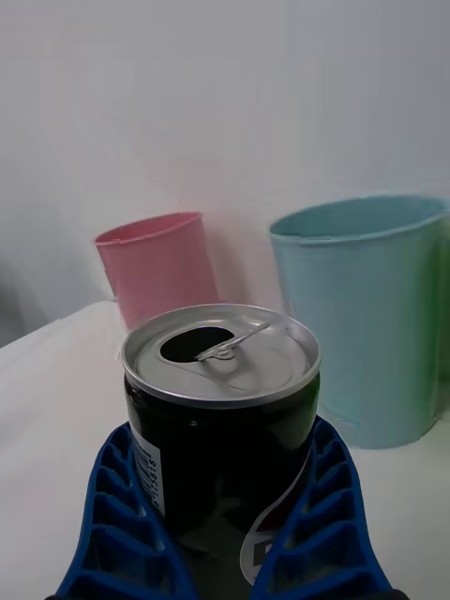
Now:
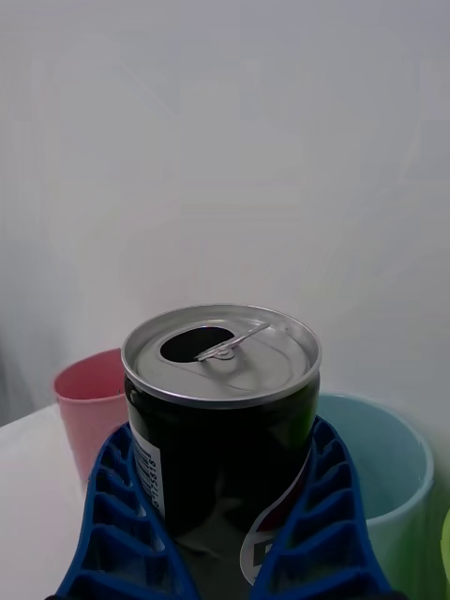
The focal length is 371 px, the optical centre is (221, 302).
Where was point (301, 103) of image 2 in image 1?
out of view
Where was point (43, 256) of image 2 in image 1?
[48, 161]
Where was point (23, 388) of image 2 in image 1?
[43, 315]
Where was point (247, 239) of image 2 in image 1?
[262, 62]
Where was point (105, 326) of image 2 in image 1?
[122, 214]
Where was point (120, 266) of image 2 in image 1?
[132, 141]
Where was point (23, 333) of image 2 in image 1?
[36, 256]
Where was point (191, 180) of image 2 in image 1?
[199, 16]
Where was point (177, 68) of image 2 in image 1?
out of view
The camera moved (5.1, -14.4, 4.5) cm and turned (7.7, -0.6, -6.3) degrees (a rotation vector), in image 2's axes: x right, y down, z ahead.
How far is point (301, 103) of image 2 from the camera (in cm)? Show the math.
Match in image 1: out of view, so can't triangulate
Depth ≈ 33.3 cm
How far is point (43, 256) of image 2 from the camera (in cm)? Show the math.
Match in image 1: (48, 161)
Lens distortion: small
Without the rotation = (48, 161) rotated by (-7.7, 0.6, 6.3) degrees = (73, 199)
Disparity in y = 199 - 256 = -57 px
Pixels from centre = 199 - 302 = -103 px
Depth = (focal length · move down - pixels from centre · move ahead) / disparity = (371 · (-14.4) - (-103) · 4.5) / (-57) = (-5342.4 - (-463.5)) / (-57) = -4878.9 / (-57) = 85.6 cm
